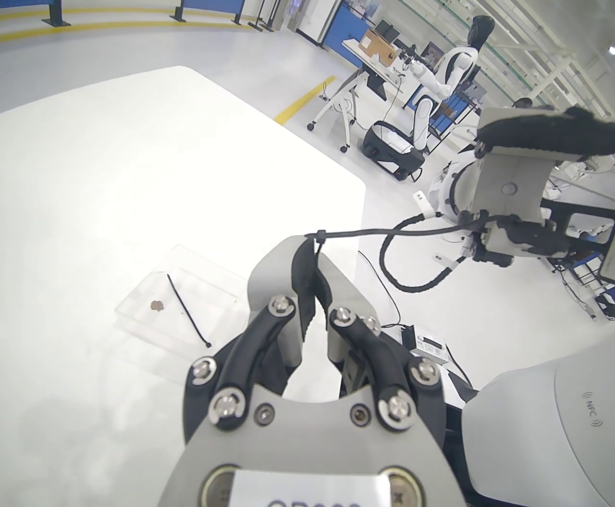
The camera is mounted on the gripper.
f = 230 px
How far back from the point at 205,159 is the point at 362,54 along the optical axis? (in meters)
Approx. 1.40 meters.
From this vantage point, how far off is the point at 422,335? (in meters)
Approx. 1.25 meters.
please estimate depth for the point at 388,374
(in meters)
Approx. 0.07 meters.
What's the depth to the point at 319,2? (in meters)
Approx. 4.16 meters.
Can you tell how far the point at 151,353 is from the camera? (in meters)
Approx. 0.22 meters.
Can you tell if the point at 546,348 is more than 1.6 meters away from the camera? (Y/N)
Y.
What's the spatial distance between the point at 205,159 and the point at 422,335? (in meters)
Approx. 1.31 meters.
